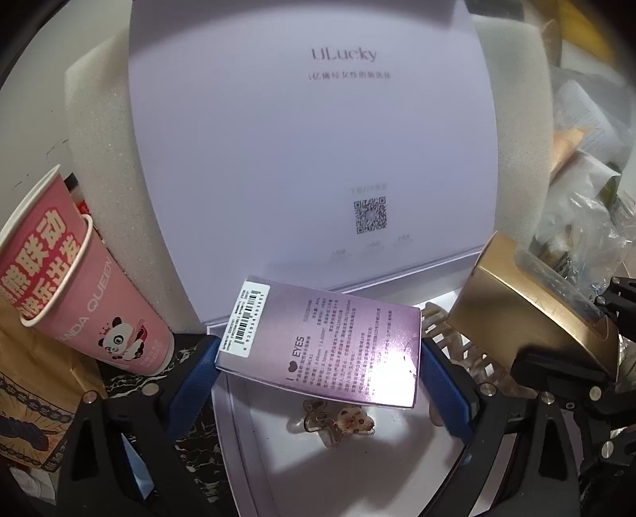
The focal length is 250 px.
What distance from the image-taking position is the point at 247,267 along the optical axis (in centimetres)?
12.9

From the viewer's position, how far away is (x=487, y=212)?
14.8 centimetres

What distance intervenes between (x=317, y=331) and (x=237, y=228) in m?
0.06

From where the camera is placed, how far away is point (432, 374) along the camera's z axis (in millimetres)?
89

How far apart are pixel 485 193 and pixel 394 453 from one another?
0.20 meters

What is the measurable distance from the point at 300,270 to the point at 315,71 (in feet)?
0.35

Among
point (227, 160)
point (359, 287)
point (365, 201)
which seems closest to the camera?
point (227, 160)

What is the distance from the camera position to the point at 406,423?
14.2 centimetres

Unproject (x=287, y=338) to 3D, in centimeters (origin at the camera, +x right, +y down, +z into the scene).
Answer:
(-1.3, 3.1, 10.4)

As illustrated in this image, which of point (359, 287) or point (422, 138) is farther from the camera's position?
point (359, 287)

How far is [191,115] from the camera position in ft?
0.29

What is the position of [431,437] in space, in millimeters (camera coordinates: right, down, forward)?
(84, 123, 133)

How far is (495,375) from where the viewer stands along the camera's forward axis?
0.341 ft

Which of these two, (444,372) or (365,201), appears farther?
(365,201)

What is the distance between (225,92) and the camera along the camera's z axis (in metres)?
0.09

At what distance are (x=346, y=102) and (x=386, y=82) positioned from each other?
0.03 meters

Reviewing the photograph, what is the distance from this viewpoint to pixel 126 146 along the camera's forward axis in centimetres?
8.9
